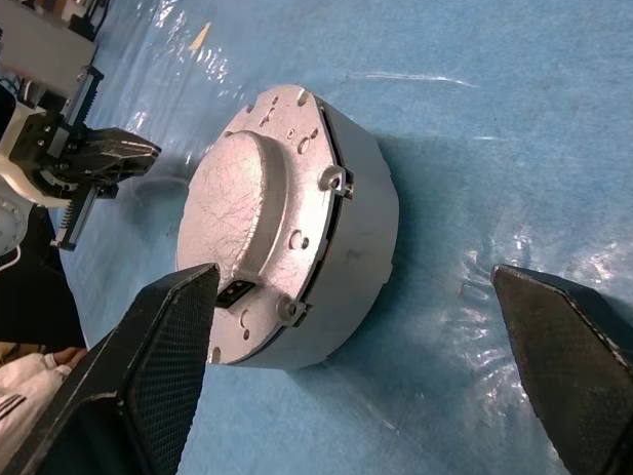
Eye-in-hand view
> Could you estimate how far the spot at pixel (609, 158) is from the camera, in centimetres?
9.8
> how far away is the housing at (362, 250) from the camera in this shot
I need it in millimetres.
114
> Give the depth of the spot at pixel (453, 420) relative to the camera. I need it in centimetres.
10.8
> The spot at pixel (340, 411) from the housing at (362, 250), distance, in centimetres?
6.0
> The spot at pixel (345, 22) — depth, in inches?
7.8
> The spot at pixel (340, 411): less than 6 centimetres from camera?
No.
